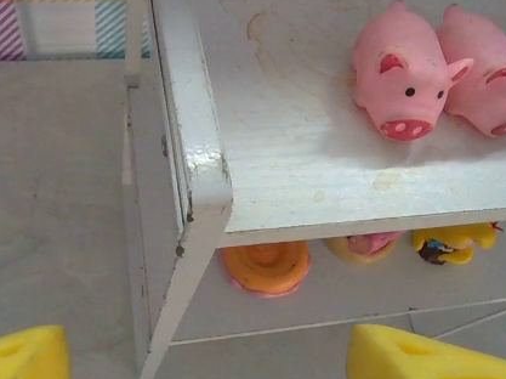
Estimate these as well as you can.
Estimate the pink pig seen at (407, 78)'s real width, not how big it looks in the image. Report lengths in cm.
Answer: 4.0cm
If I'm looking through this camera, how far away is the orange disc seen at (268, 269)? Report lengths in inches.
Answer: 12.0in
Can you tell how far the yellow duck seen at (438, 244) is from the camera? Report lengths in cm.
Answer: 32.9cm
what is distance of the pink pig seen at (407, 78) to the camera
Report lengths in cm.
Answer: 15.4cm
